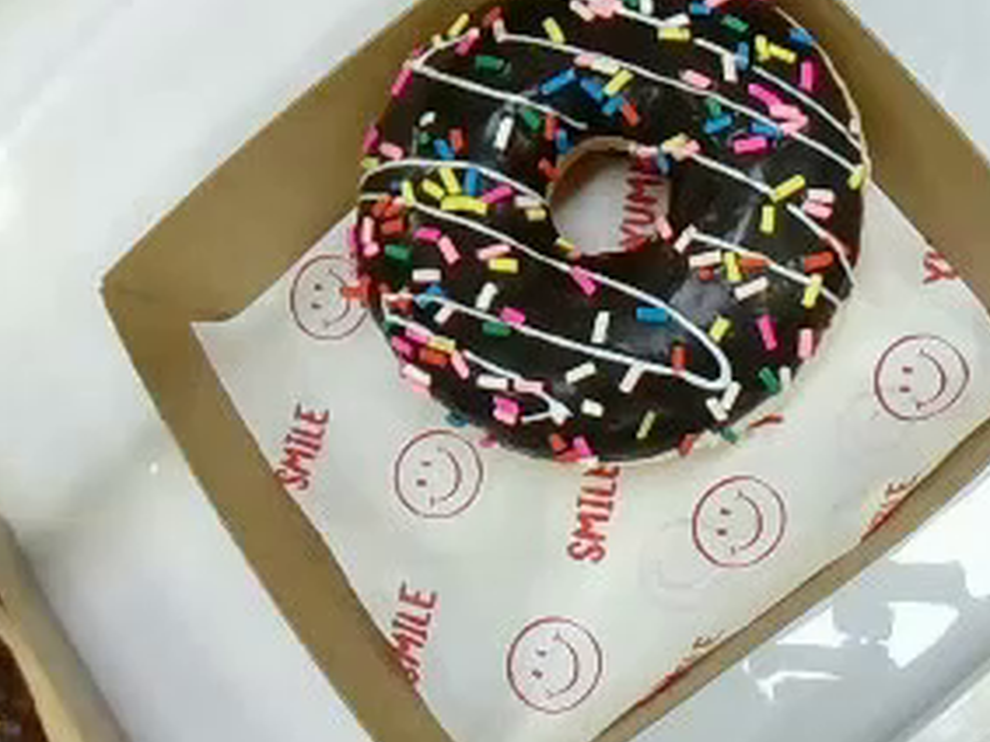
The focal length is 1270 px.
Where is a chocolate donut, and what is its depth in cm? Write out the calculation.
Position in the image: (624, 355)
Endpoints: (362, 185), (859, 238)
Apparent size = √((859 - 362)² + (238 - 185)²) = 500 px
Physical size ≈ 8.8 cm
Distance = focal length × physical size / apparent size = 1270 × 8.8 / 500 = 22.4 cm
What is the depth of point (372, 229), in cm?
22.1
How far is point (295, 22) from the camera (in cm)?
26.8
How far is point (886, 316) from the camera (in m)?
0.232
